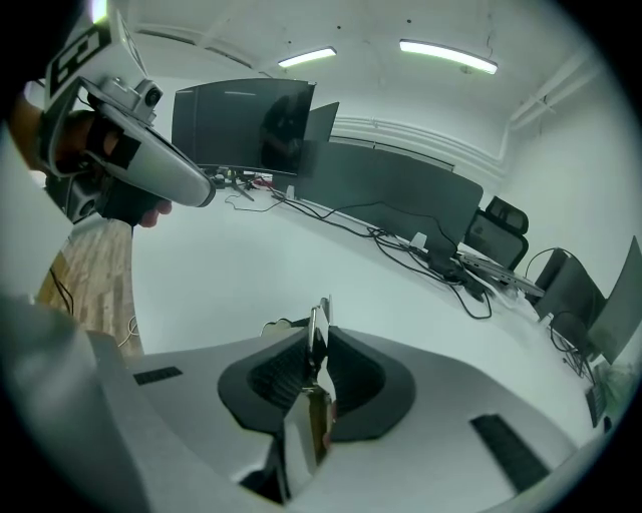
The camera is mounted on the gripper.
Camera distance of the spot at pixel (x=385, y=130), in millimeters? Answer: approximately 2455 millimeters
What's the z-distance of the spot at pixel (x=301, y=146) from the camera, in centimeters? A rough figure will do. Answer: approximately 49 centimeters
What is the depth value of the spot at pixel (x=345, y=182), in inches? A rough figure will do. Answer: approximately 20 inches
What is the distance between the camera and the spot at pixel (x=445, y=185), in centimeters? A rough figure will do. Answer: approximately 33 centimeters
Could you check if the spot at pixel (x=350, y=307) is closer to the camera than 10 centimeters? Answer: no
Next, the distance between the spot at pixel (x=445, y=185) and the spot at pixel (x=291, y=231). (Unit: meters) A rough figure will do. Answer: approximately 0.45 meters
